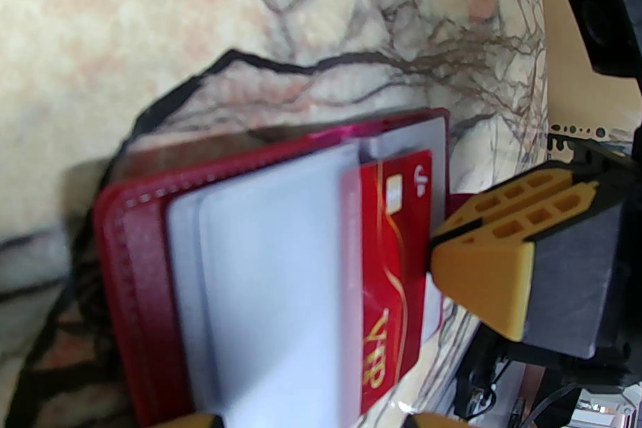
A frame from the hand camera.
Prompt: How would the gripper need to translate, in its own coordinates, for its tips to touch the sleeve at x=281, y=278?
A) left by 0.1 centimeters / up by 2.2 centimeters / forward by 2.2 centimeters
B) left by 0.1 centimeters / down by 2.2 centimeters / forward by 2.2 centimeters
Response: A

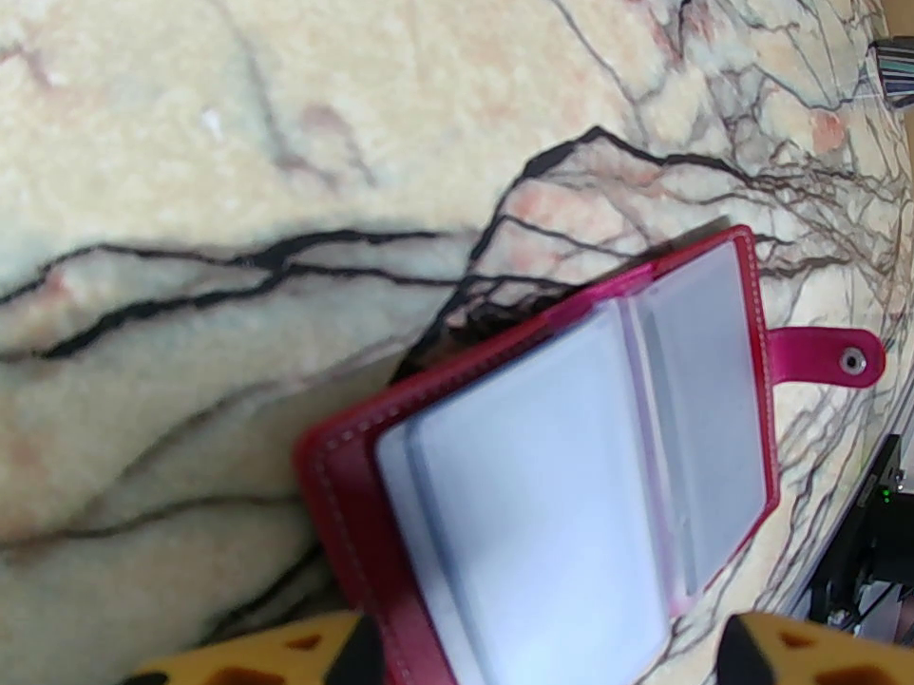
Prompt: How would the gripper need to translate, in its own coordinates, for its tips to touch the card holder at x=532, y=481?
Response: Right by 0.3 centimeters / up by 0.4 centimeters / forward by 3.1 centimeters.

